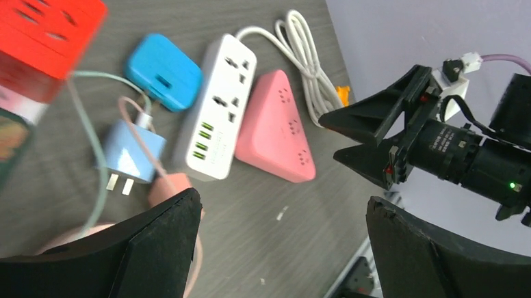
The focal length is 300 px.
Is the blue plug at column 133, row 152 within reach for the gripper fingertips if they can only go 10 inches in a straight line? Reply YES or NO.
Answer:
YES
Would a person carrying the white power strip at column 217, row 109 over to the blue plug at column 133, row 152 have to move it toward the right or the left side of the photo?
Answer:
left
Along the gripper's pointing axis, does a displacement of 3 inches bring the fingertips beyond the plane level with the white power strip at column 217, row 109? Reply YES or NO.
Answer:
NO
